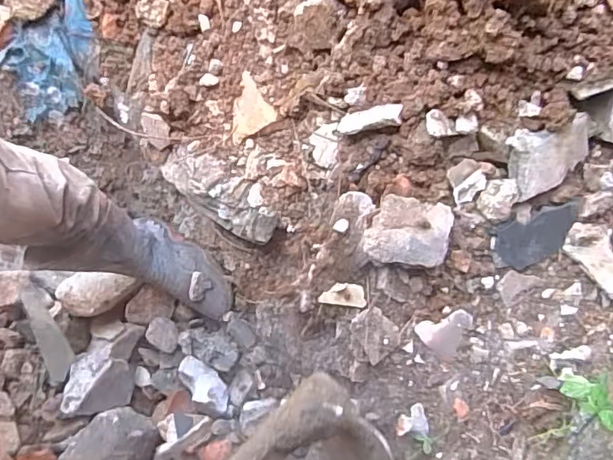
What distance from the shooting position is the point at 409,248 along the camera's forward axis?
699 mm

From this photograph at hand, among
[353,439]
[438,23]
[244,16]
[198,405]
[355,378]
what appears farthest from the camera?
[198,405]

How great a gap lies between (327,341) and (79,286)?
0.503 m

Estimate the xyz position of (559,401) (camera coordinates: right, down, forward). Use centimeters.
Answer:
(31.3, 21.2, 63.0)

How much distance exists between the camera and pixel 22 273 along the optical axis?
1.006 meters

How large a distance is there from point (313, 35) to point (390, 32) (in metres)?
0.120

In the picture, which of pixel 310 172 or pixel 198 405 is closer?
pixel 310 172

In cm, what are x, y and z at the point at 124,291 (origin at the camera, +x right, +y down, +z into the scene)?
(-35.2, 11.9, 103.2)

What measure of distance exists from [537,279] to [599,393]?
0.214 m

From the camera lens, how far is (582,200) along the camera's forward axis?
0.742 metres

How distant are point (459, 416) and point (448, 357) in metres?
0.081

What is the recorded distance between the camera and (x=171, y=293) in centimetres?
101.6

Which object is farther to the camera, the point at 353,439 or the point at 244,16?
the point at 244,16

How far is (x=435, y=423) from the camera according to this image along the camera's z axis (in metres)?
0.729

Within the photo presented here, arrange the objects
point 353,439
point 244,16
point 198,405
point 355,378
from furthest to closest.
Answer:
point 198,405 > point 244,16 > point 355,378 > point 353,439

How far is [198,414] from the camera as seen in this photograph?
96.4 centimetres

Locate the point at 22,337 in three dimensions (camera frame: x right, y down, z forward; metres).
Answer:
(-0.533, 0.203, 1.010)

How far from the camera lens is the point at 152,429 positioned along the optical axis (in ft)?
3.141

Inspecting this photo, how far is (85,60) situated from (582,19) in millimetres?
803

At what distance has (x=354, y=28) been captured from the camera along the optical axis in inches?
28.35

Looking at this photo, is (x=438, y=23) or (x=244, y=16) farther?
(x=244, y=16)

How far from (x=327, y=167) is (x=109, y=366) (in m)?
0.570

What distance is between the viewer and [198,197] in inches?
35.04
